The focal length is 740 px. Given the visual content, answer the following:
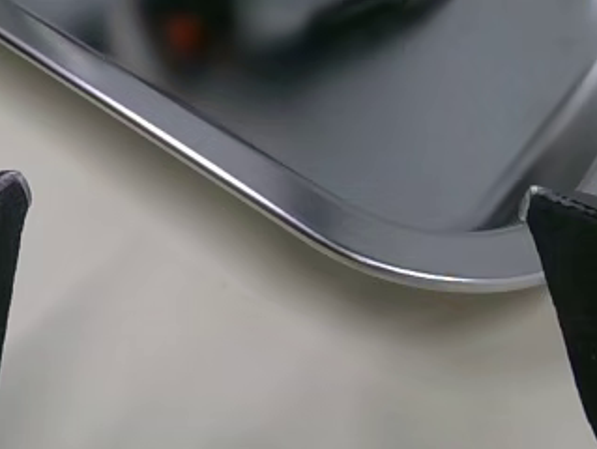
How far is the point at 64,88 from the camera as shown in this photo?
18.8cm

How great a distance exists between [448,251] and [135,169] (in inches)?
3.01

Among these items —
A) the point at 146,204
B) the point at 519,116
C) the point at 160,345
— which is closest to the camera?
the point at 160,345

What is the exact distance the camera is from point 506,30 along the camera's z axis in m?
0.23

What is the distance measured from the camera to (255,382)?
0.475ft

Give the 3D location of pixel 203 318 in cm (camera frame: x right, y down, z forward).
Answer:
(-2.0, 2.0, 15.2)

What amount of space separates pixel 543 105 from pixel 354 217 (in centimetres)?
9.3

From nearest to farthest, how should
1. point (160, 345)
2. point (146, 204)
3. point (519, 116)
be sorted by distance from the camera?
1. point (160, 345)
2. point (146, 204)
3. point (519, 116)

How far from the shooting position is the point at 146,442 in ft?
0.44

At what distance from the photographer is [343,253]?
145 millimetres

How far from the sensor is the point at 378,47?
0.22 m

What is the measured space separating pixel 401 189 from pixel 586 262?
0.09 meters

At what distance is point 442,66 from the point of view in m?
0.22

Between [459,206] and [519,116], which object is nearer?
[459,206]

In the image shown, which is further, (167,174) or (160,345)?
(167,174)

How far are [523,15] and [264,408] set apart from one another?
163 mm

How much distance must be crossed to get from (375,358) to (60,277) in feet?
0.22

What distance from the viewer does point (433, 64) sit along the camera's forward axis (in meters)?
0.22

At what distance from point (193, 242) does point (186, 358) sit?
0.03 metres

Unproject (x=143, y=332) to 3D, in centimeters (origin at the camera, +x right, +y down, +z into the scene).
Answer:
(-3.2, 2.2, 14.8)

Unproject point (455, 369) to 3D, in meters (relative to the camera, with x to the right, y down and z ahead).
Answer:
(0.031, 0.029, 0.152)

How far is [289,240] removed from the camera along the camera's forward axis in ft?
0.55

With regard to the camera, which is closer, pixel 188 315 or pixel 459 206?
pixel 188 315
